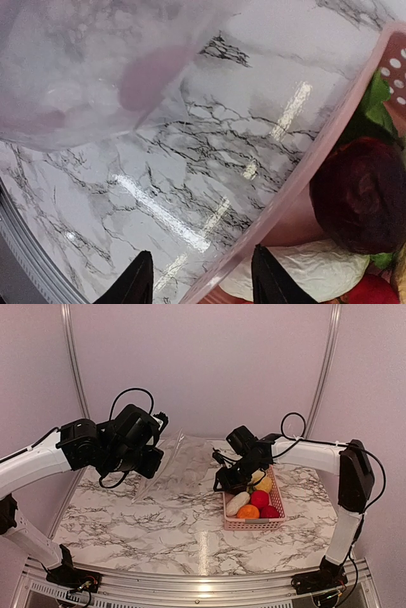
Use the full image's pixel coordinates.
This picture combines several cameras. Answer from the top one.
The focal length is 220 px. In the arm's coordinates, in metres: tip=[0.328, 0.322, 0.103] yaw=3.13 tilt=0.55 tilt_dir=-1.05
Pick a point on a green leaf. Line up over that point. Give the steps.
Green leaf: at (377, 102)
Spot straight below the gripper: (231, 209)
Offset right in the picture ≈ 0.091 m
Offset up in the picture ≈ 0.075 m
Picture right, in the arm's axes = (cos(yaw), sin(yaw)) = (cos(3.13), sin(3.13)) = (-1.000, 0.012)
Picture up, in the arm's axes = (-sin(yaw), cos(yaw)) = (-0.012, -1.000)
Move = offset right × picture right + offset up × picture up = 0.091 × (-1.000, 0.012) + 0.075 × (-0.012, -1.000) = (-0.092, -0.074) m
Target = tip + move = (0.328, 0.322) + (-0.092, -0.074) = (0.236, 0.248) m
Distance to move = √((-0.092)² + (-0.074)²) = 0.118 m
Lined up to begin with (within 0.02 m)? 0.118 ≥ 0.02, so no
